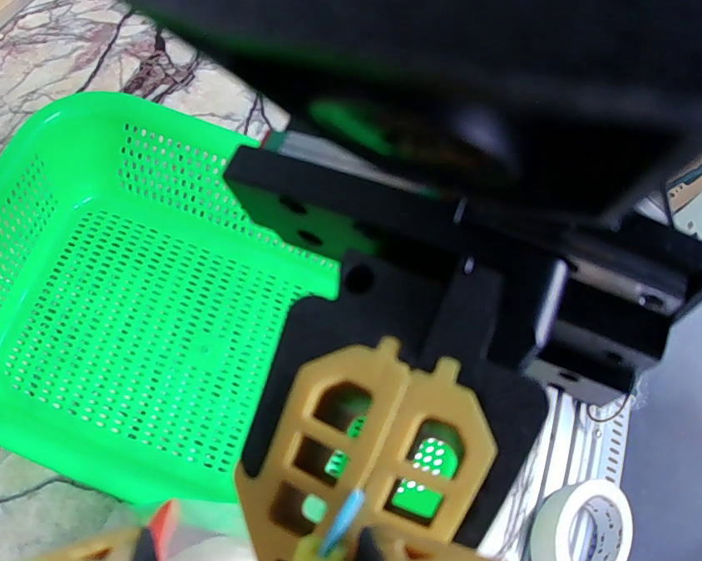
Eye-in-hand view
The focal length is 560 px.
Question: Which sits in front relative to the camera, pixel [411, 425] or pixel [112, 307]?
Answer: Looks like pixel [411, 425].

Question: If I'm looking through this camera, how far away is pixel [71, 288]? Measure in mm.
Answer: Roughly 392 mm from the viewpoint.

Question: From the camera, how far is pixel [632, 280]? Measure in mm.
Answer: 94 mm.

Question: Give me the depth of pixel [357, 346]. Measure in mm.
Answer: Its depth is about 98 mm.

